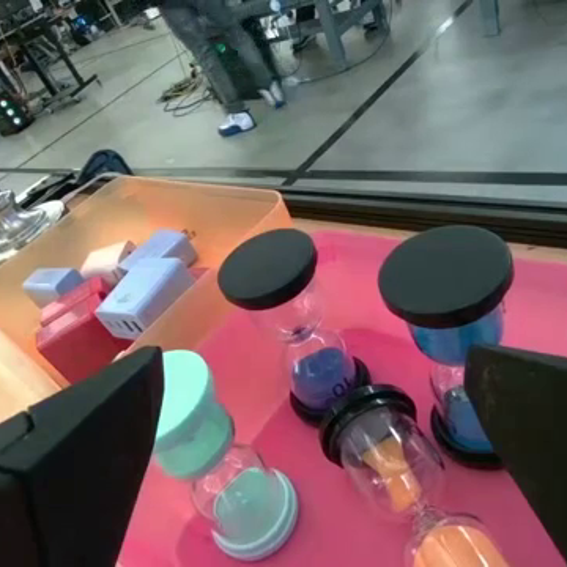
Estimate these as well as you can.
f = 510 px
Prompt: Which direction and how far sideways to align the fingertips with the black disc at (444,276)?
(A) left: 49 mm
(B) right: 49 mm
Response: (B) right: 49 mm

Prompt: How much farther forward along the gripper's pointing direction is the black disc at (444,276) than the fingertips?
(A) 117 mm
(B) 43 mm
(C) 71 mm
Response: (C) 71 mm

